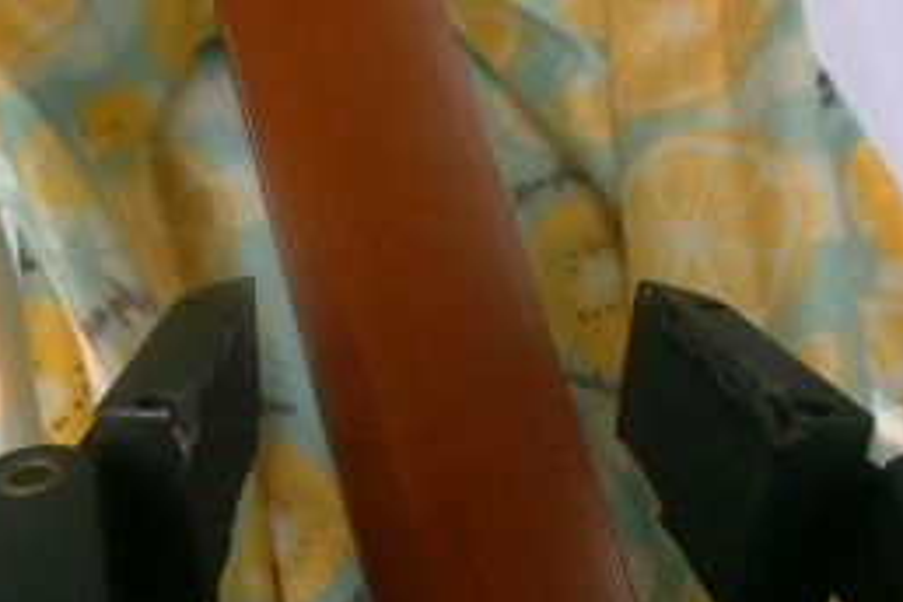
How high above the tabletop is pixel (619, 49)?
44 mm
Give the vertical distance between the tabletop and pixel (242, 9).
57 mm
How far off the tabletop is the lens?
203 mm
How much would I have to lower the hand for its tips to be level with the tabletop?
94 mm
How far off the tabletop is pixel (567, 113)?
30 mm
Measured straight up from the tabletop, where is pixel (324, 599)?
0 mm
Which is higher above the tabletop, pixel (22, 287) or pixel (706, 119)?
pixel (706, 119)
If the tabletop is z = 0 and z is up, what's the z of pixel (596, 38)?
39 mm
